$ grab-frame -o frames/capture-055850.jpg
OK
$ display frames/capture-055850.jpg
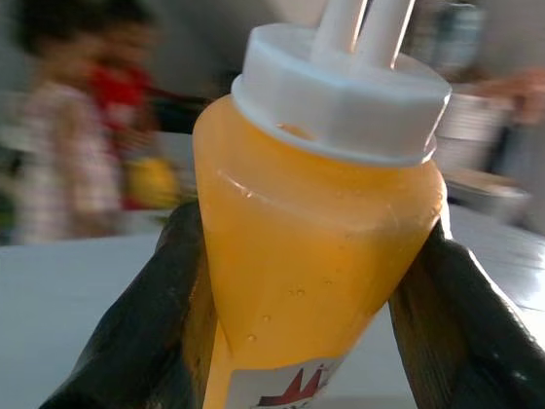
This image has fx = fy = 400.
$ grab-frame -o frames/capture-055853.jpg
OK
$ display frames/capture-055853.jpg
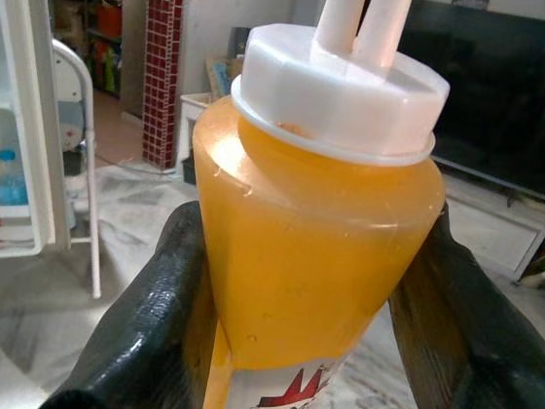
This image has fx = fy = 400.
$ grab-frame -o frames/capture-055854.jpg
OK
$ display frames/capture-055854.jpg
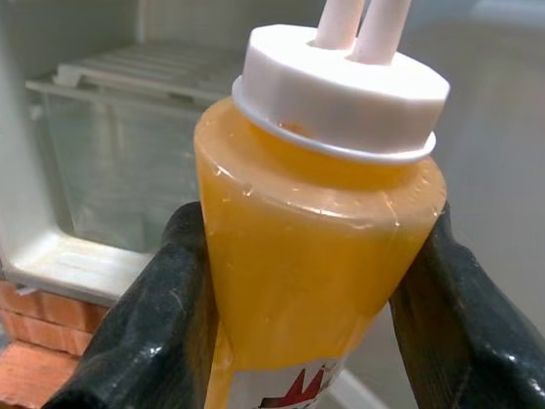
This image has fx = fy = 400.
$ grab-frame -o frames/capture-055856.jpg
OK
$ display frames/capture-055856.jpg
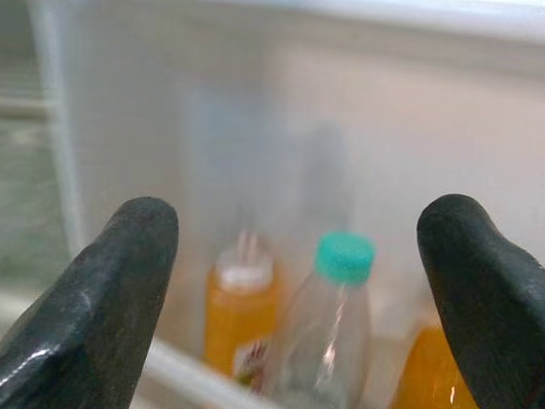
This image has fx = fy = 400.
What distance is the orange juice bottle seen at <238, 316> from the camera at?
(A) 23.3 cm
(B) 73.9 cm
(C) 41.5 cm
A
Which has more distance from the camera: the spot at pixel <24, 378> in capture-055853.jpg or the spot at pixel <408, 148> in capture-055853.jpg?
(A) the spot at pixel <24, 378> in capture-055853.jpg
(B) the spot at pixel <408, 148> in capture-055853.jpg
A
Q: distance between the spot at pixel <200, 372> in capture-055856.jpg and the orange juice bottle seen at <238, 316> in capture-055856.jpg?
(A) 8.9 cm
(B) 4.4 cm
B
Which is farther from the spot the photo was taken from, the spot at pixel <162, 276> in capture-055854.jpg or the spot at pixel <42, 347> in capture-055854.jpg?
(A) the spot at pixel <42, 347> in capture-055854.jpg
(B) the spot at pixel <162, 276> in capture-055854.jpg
A
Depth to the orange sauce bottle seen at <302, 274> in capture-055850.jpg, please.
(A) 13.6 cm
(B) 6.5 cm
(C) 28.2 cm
B
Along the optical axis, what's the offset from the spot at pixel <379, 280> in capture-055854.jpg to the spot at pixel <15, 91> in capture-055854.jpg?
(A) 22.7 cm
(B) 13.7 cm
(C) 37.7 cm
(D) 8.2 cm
C
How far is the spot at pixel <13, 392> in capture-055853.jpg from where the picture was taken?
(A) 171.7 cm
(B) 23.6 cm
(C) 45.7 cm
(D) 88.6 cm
D
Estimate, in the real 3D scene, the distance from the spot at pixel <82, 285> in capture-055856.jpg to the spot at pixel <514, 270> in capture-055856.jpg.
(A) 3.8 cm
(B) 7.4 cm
B
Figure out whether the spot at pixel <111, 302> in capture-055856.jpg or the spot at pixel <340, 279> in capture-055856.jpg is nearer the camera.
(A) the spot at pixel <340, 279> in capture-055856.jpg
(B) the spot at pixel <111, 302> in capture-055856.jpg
B
